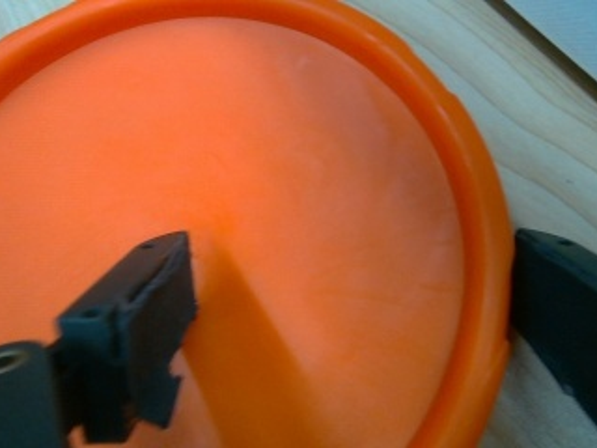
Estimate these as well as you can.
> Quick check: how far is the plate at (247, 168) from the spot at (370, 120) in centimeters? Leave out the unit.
3.3
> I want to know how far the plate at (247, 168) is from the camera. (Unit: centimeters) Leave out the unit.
10.3
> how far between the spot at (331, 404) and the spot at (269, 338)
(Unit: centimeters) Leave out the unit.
1.9
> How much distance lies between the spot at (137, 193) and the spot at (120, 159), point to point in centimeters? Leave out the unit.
1.2
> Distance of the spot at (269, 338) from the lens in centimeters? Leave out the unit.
9.0
